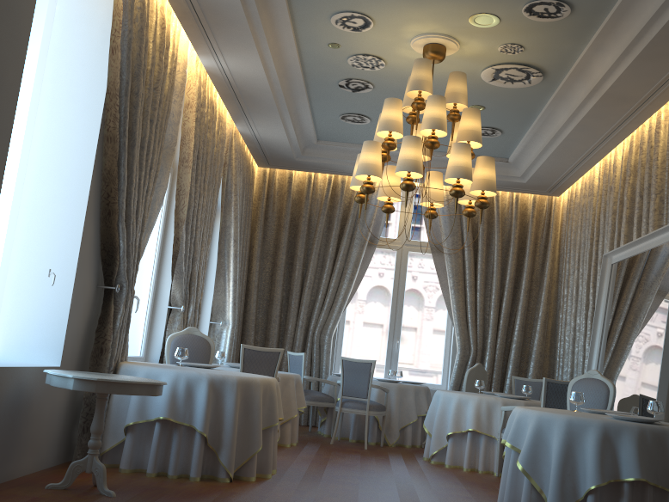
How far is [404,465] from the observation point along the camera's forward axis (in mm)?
8386

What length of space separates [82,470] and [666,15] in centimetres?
565

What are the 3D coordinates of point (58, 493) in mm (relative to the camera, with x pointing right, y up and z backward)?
(-1783, -1567, -4966)

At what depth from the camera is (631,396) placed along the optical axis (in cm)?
744

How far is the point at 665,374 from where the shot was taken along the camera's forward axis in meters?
6.59

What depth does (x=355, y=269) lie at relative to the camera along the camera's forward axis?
12.2 metres

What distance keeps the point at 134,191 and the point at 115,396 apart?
173 centimetres

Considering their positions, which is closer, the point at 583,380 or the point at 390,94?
the point at 583,380

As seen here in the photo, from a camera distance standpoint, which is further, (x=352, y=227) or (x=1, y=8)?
(x=352, y=227)

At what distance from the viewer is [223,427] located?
6.16 m

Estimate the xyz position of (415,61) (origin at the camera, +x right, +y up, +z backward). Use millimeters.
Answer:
(793, 1849, -7395)

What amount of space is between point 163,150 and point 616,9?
174 inches

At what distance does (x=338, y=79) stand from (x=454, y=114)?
1978mm

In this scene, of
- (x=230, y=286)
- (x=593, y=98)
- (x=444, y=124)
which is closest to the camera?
(x=444, y=124)

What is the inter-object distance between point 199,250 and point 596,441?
5.16 metres

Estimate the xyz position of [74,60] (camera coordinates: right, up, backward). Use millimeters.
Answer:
(-2129, 1560, -6234)

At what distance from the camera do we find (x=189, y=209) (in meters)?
8.66

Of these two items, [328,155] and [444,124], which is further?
[328,155]

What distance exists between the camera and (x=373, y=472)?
24.9 ft

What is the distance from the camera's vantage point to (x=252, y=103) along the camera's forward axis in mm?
9419

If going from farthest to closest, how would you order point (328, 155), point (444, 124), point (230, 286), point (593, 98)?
point (328, 155) > point (230, 286) > point (593, 98) > point (444, 124)

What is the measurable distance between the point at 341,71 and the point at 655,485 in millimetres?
5459

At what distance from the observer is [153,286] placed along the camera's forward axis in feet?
28.6
